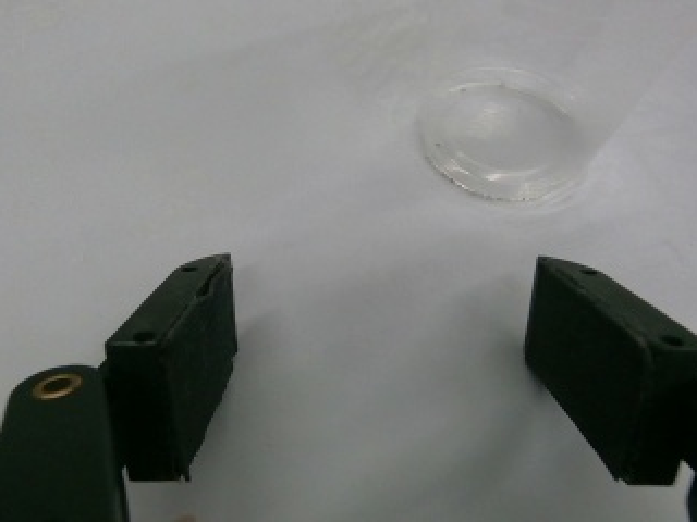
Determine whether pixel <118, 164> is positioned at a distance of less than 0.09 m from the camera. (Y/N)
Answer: N
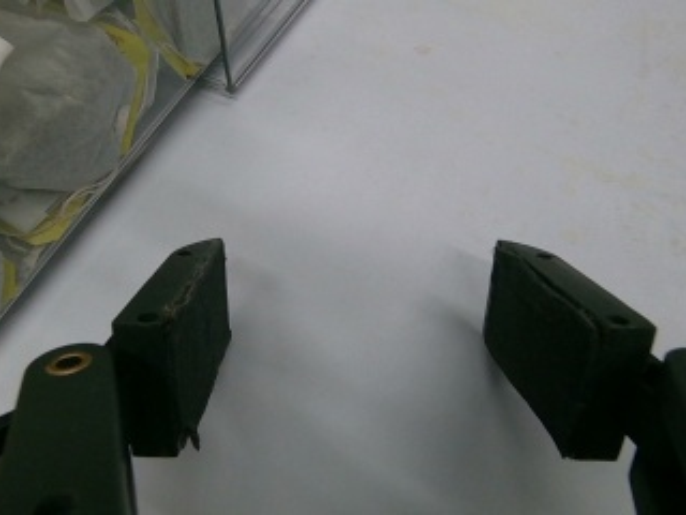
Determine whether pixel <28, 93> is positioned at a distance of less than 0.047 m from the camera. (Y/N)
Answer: N
